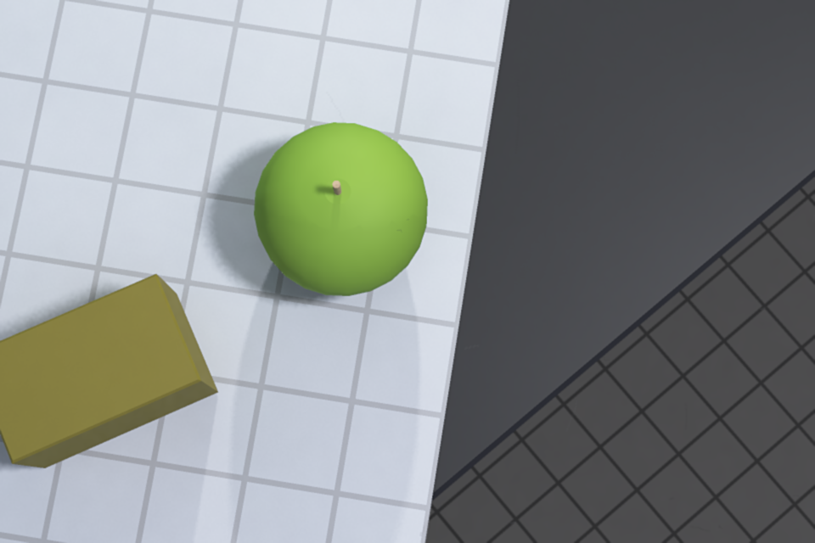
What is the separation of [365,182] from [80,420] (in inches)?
4.78

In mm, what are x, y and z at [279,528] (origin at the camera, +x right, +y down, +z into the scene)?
(-45, 91, 507)

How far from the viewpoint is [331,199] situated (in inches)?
18.51

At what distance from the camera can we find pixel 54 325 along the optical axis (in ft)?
1.553

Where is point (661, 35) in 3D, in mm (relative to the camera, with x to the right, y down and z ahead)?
(96, -89, 538)

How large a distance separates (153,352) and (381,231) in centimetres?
8.5

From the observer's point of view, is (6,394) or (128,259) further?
(128,259)

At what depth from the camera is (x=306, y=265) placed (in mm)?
478

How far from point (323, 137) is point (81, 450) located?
0.465 feet

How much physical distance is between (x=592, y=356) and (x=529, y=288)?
0.110 ft

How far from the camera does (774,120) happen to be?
533mm

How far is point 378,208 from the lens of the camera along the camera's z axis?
0.472 meters

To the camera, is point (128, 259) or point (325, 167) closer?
point (325, 167)

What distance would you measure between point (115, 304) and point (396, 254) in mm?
94

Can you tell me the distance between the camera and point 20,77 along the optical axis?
53.5cm

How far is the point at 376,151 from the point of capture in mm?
478

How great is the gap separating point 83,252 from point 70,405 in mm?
75

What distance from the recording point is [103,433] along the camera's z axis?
48.9 centimetres

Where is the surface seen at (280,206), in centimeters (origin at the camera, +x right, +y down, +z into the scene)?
(-4.2, -2.2, 47.5)

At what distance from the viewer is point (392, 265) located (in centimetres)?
48.4
